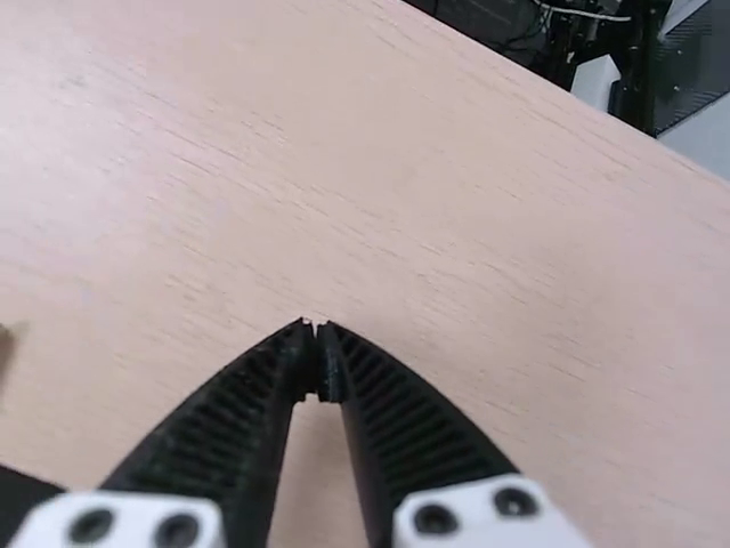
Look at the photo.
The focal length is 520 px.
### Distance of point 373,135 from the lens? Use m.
About 0.174m.

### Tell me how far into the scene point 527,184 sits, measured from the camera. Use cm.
About 18.4cm.

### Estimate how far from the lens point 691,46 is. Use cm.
About 90.4cm.

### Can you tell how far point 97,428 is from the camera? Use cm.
About 13.3cm.

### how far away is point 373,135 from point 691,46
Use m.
About 0.993m.

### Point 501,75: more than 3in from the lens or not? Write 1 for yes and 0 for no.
1

